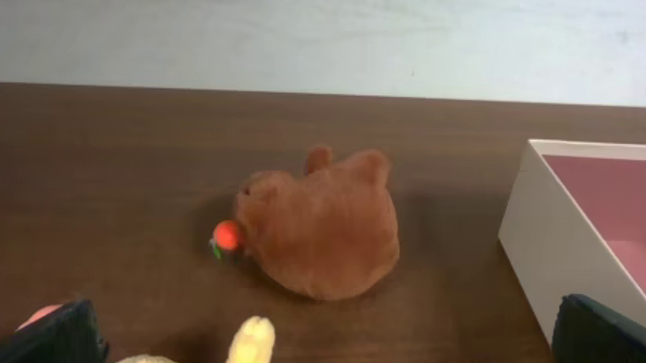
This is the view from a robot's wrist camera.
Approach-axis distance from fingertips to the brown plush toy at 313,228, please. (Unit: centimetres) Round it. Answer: about 18 centimetres
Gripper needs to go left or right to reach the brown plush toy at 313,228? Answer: left
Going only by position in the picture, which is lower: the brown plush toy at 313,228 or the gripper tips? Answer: the gripper tips
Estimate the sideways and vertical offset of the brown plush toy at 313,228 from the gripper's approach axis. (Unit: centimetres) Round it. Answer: left 1 centimetre, down 10 centimetres
